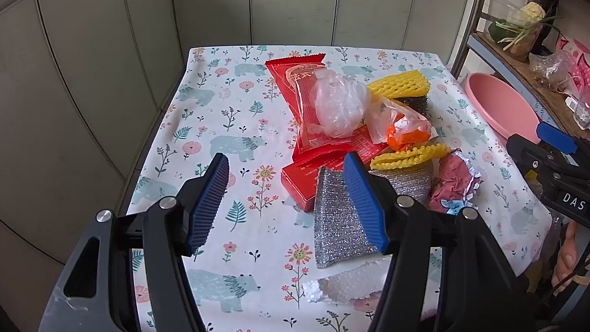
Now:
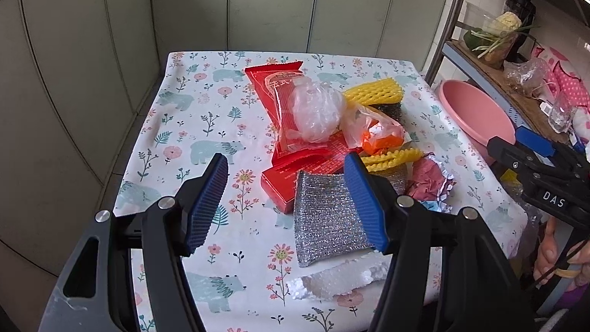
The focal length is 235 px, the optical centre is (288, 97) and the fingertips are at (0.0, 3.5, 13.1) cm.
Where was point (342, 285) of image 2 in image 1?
[361, 289]
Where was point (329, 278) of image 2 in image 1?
[347, 281]
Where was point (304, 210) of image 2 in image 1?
[325, 209]
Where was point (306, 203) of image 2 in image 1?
[327, 201]
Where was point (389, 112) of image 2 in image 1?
[415, 105]
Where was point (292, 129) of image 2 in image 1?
[314, 124]
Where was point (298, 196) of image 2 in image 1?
[319, 194]
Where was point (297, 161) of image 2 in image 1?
[319, 157]
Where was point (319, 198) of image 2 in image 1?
[341, 196]
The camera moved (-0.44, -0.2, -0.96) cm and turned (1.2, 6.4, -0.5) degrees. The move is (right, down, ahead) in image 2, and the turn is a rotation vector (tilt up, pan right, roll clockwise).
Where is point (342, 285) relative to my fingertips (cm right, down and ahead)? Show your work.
Match in image 1: (361, 289)
Lens distortion: too large to triangulate
Estimated depth ≈ 14.3 cm
Right of the camera ≈ 4.5 cm
Down from the camera ≈ 15.4 cm
Offset = (right, down, depth) - fingertips = (4.5, 15.4, 14.3) - (0.0, 3.5, 13.1) = (4.5, 11.9, 1.2) cm
Between the fingers? no
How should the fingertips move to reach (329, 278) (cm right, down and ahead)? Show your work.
Match in image 1: (347, 281)
Lens distortion: too large to triangulate
Estimated depth ≈ 14.8 cm
Right of the camera ≈ 3.4 cm
Down from the camera ≈ 14.8 cm
Offset = (right, down, depth) - fingertips = (3.4, 14.8, 14.8) - (0.0, 3.5, 13.1) = (3.4, 11.3, 1.7) cm
Between the fingers? no
